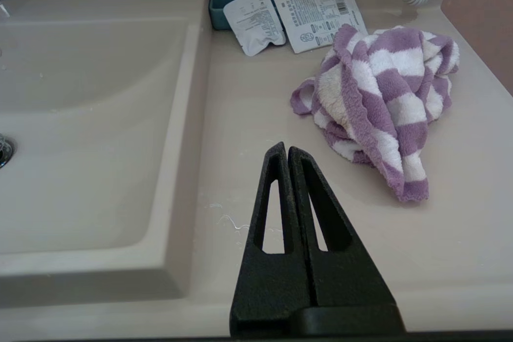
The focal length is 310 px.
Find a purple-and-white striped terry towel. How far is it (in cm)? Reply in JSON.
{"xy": [375, 97], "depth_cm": 27.4}
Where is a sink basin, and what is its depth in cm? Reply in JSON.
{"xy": [73, 223], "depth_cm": 32.0}
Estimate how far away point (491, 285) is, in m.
0.242
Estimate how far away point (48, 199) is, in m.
0.351
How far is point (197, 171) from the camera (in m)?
0.318
